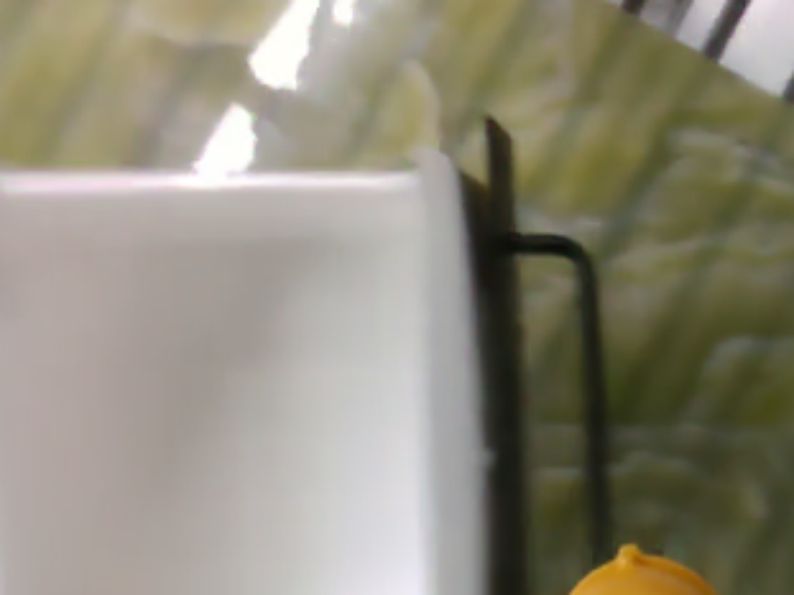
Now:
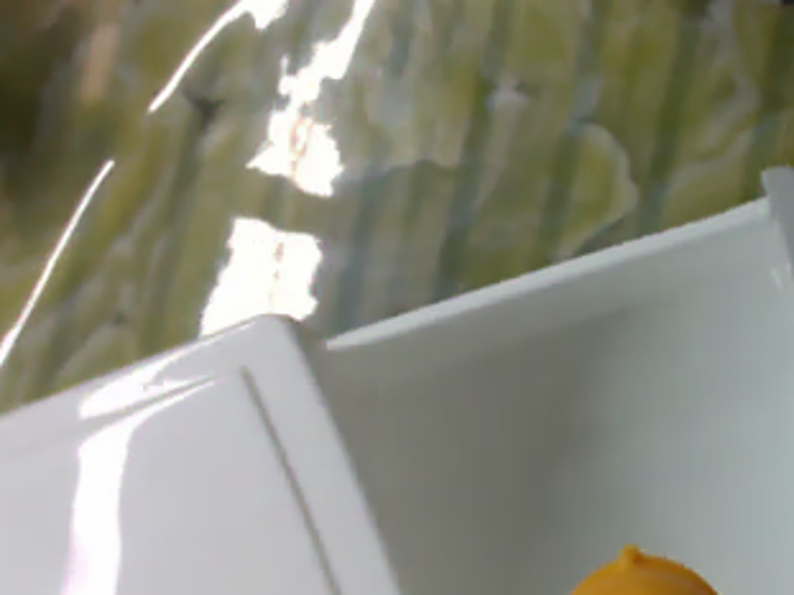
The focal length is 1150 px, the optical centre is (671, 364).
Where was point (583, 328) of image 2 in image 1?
[285, 244]
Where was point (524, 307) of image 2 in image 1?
[191, 205]
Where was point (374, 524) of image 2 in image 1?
out of view
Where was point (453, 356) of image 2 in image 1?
[147, 232]
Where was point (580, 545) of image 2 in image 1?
[229, 440]
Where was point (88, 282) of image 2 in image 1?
out of view
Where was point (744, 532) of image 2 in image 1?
[382, 473]
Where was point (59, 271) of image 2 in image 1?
out of view
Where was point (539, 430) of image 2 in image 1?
[221, 324]
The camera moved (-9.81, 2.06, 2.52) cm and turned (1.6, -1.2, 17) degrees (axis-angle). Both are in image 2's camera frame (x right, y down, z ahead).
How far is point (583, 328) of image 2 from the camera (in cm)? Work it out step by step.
Same point in image 1: (285, 244)
Lens distortion: small
With the camera's turn undone = (285, 244) rotated by (-1.6, 1.2, -17) degrees = (298, 390)
Disparity in x = 298 − 583 = -285 px
Pixels from centre = 298 − 671 = -373 px
Depth = (focal length × move right − pixels from centre × move ahead) / disparity = (1150 × (-9.81) − (-373) × 2.52) / (-285) = (-11281.5 − (-939.96)) / (-285) = -10341.54 / (-285) = 36.3 cm
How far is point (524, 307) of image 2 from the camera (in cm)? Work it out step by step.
Same point in image 1: (191, 205)
Lens distortion: small
With the camera's turn undone = (191, 205) rotated by (-1.6, 1.2, -17) degrees = (199, 380)
Disparity in x = 199 − 524 = -325 px
Pixels from centre = 199 − 671 = -472 px
Depth = (focal length × move right − pixels from centre × move ahead) / disparity = (1150 × (-9.81) − (-472) × 2.52) / (-325) = (-11281.5 − (-1189.44)) / (-325) = -10092.06 / (-325) = 31.1 cm
